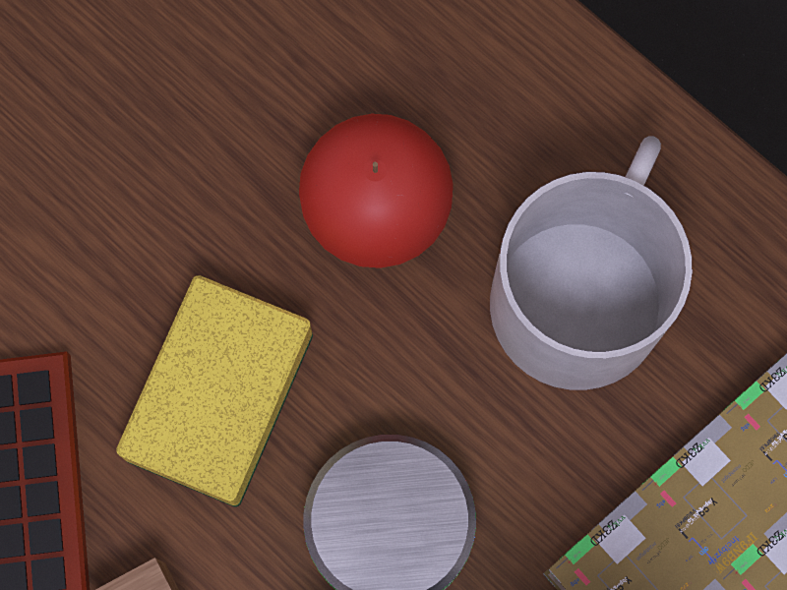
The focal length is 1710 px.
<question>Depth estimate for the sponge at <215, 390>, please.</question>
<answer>852 mm</answer>
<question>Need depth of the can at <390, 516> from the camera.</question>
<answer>836 mm</answer>
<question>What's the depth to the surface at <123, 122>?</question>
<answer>918 mm</answer>
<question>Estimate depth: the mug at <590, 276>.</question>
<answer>895 mm</answer>
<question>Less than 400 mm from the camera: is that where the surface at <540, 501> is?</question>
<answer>no</answer>
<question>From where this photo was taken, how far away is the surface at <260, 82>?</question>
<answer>923 mm</answer>
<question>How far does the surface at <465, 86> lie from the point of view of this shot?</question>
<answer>922 mm</answer>
